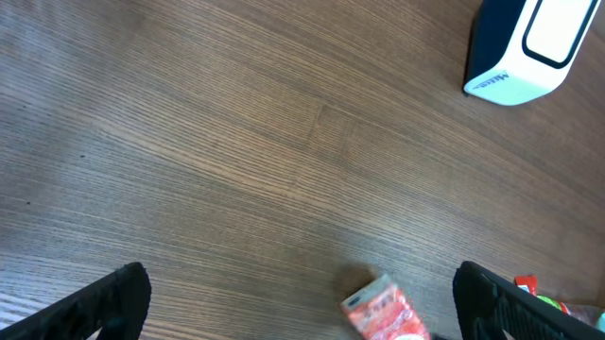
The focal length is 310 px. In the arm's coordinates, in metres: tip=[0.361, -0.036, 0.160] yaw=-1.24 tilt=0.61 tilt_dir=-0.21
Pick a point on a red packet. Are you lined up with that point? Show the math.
Red packet: at (379, 311)
Where the gripper would land, going straight down: (232, 221)
Offset right in the image: about 0.125 m
Offset up in the image: about -0.080 m
Image right, in the arm's axes = (cos(yaw), sin(yaw)) = (cos(-1.24), sin(-1.24)) = (0.325, -0.946)
Image up, in the arm's axes = (-sin(yaw), cos(yaw)) = (0.946, 0.325)
Move = offset right * image right + offset up * image up = 0.125 * (0.325, -0.946) + (-0.080) * (0.946, 0.325) = (-0.035, -0.144) m
New position = tip + move = (0.361, -0.036) + (-0.035, -0.144) = (0.326, -0.180) m
Distance to move = sqrt((-0.035)^2 + (-0.144)^2) = 0.148 m
Lined up (within 0.02 m)? 0.148 >= 0.02, so no
